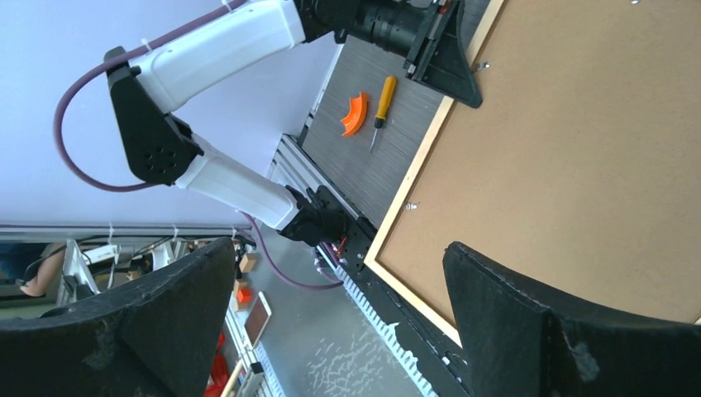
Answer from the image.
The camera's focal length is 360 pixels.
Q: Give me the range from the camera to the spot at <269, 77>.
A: 30.7 inches.
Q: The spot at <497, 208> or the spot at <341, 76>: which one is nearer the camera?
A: The spot at <497, 208>.
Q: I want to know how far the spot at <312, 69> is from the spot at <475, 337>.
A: 31.4 inches.
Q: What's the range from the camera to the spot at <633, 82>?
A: 13.6 inches.
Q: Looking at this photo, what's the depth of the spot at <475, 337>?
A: 4.5 inches.
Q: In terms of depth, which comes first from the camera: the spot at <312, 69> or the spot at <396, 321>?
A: The spot at <396, 321>.
